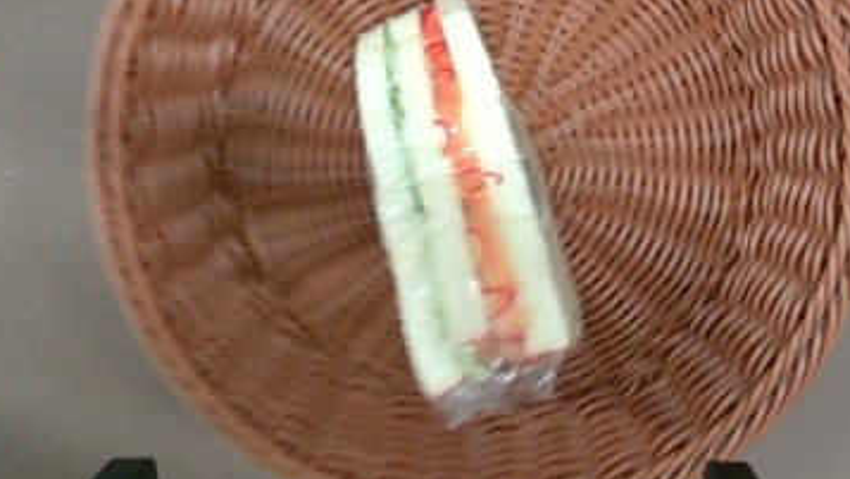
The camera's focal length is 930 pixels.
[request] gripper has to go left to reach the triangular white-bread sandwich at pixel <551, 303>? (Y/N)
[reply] N
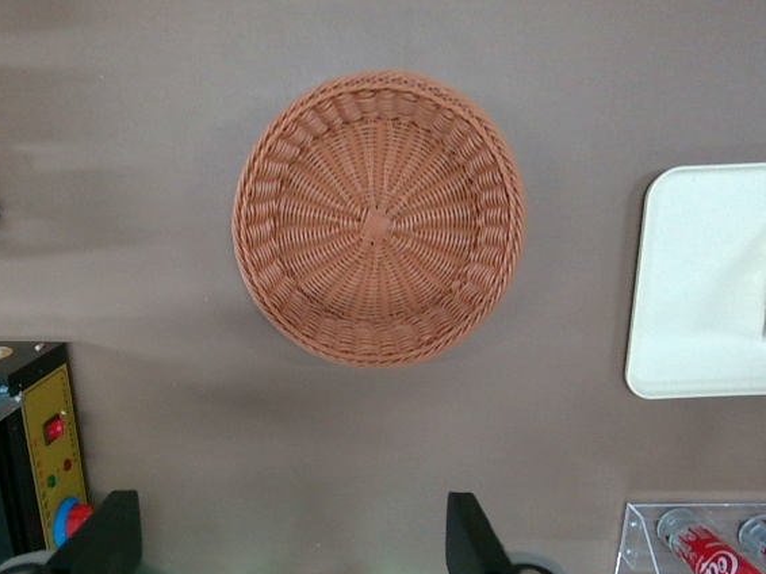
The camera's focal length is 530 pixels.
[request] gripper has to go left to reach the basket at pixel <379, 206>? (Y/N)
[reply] N
